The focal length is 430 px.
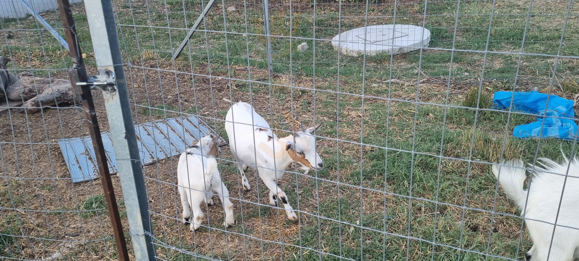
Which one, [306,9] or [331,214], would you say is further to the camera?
[306,9]

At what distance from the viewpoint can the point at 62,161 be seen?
4398 mm

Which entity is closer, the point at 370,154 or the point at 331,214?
the point at 331,214

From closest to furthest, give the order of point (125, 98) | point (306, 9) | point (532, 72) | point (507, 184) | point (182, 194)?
point (125, 98) → point (507, 184) → point (182, 194) → point (532, 72) → point (306, 9)

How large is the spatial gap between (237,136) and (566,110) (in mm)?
3607

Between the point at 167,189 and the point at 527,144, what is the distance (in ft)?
11.5

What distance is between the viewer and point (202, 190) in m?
3.29

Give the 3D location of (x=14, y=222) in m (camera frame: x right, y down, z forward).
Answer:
(-2.22, 0.74, 3.44)

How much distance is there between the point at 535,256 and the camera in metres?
2.83

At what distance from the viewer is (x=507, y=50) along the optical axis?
7309 millimetres

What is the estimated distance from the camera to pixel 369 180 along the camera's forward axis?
3939mm

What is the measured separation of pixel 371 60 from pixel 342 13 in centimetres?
268

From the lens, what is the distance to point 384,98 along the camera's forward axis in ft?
6.72

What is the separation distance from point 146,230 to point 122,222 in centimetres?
115

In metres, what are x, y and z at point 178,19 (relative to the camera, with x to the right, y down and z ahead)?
(-2.43, -2.45, 9.37)

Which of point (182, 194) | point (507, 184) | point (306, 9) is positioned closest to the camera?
point (507, 184)

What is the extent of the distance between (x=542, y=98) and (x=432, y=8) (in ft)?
14.4

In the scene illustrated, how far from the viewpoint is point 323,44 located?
7730 mm

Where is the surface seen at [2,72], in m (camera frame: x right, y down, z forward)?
(-3.89, -0.79, 5.78)

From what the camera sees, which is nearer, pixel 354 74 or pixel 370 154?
pixel 370 154

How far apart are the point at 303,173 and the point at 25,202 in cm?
249

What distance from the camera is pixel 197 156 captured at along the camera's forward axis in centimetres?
338

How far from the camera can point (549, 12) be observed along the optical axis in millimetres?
8602
